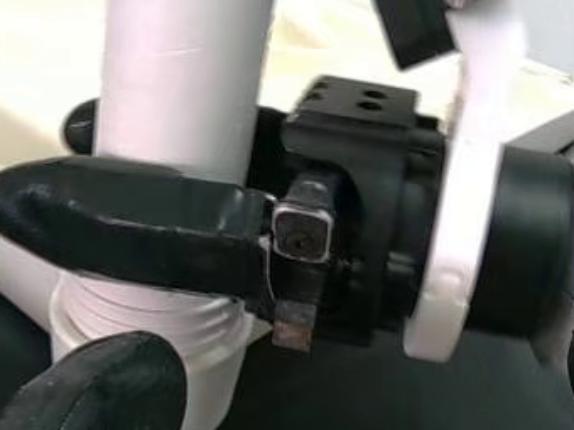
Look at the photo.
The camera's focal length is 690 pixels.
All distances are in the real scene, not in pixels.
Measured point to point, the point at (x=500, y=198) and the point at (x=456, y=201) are 0.011 metres apart.
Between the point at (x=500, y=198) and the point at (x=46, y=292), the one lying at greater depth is the point at (x=46, y=292).
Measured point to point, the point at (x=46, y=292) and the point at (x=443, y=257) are 0.135 metres apart.
